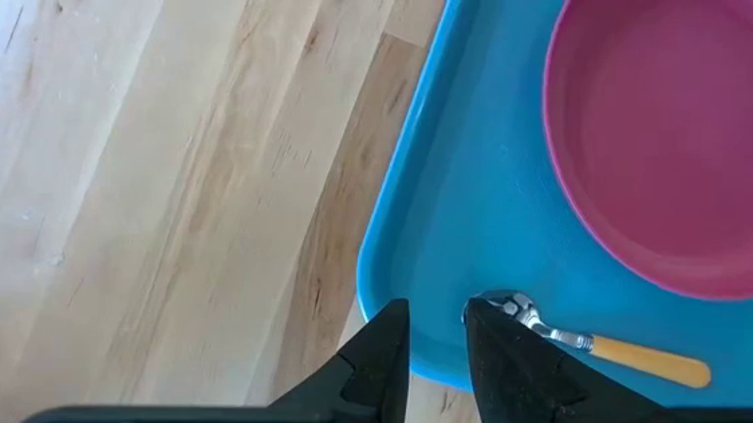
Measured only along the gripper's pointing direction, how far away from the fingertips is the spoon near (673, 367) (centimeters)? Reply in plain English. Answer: Depth-wise, along the approach, the spoon near (673, 367) lies in front of the fingers by 16.2 cm.
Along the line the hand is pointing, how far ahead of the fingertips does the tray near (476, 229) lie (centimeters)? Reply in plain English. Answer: The axial distance from the jaws to the tray near (476, 229) is 18.4 cm.
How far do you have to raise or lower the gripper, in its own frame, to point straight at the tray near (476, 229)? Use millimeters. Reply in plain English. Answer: The up/down offset of the tray near (476, 229) from the tool axis, in the gripper's frame, is 35 mm down.
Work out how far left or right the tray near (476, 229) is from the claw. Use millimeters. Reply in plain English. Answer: For the fingers to line up with the tray near (476, 229), the hand should shift 39 mm right.
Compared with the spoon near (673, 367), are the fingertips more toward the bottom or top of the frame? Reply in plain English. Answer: The fingertips are closer to the top edge than the spoon near (673, 367).
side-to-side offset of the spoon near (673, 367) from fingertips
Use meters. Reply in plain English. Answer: The arm's lateral step to align the jaws with the spoon near (673, 367) is 0.181 m right.
